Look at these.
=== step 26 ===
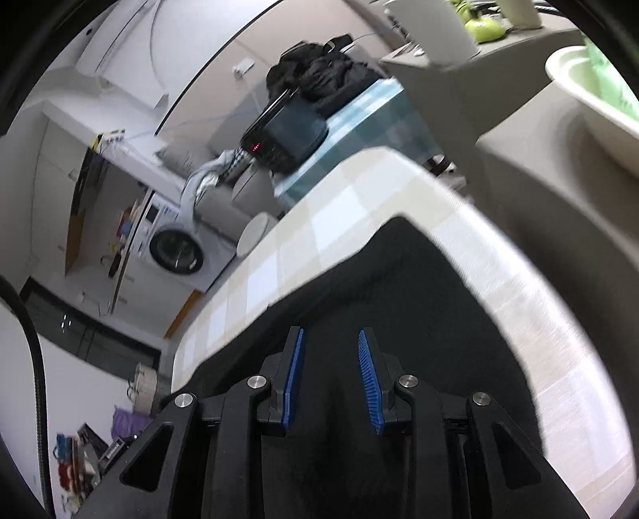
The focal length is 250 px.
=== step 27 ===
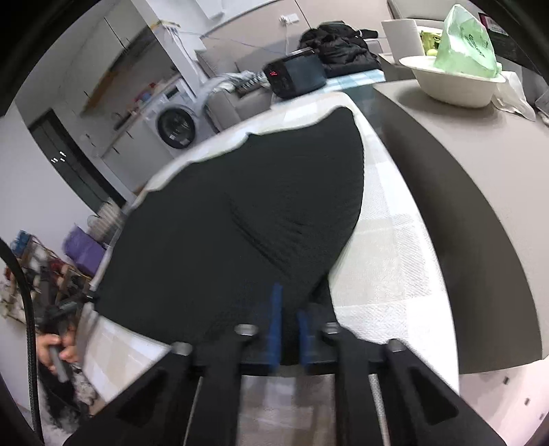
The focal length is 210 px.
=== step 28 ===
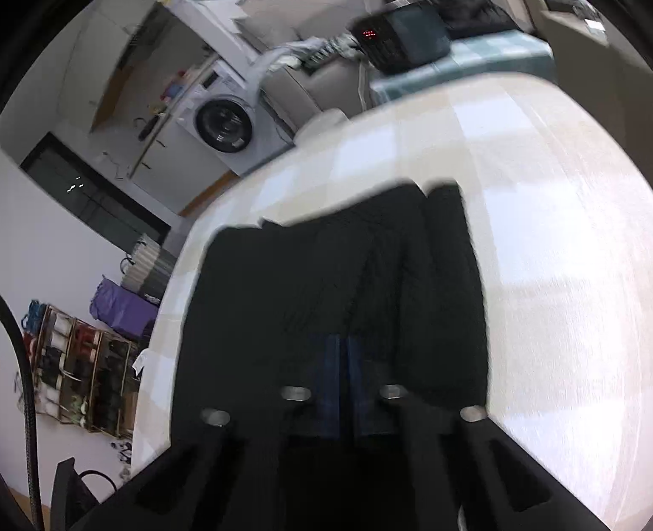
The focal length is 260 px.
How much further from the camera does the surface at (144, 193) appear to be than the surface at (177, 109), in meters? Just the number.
0.925

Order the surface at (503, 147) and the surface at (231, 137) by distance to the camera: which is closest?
surface at (503, 147)

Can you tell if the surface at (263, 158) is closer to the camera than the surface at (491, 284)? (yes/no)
No.

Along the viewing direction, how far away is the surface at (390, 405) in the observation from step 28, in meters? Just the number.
0.067

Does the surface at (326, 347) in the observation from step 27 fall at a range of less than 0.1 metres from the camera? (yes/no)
Yes.

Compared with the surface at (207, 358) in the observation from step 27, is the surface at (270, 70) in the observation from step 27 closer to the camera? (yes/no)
No.

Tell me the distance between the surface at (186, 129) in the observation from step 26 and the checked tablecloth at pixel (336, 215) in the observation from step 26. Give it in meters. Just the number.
2.568

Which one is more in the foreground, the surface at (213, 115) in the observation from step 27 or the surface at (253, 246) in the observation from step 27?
surface at (253, 246) in the observation from step 27

